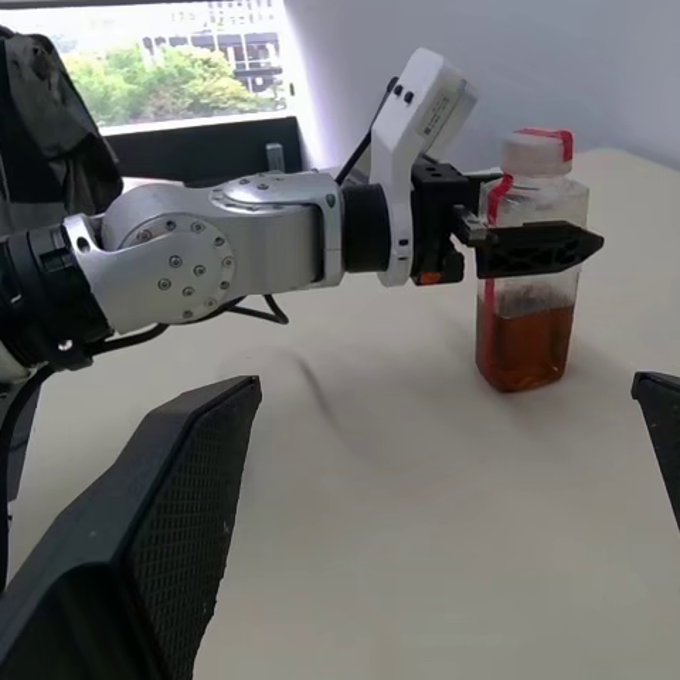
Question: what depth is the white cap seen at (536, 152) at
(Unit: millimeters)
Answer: Approximately 296 millimeters.

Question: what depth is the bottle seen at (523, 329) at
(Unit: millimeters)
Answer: Approximately 345 millimeters.

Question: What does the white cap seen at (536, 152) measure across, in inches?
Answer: Approximately 1.0 inches.

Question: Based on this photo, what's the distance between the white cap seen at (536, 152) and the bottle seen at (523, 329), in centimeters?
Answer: Approximately 10.5 centimeters.

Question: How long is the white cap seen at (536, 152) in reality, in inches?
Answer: Approximately 1.5 inches.

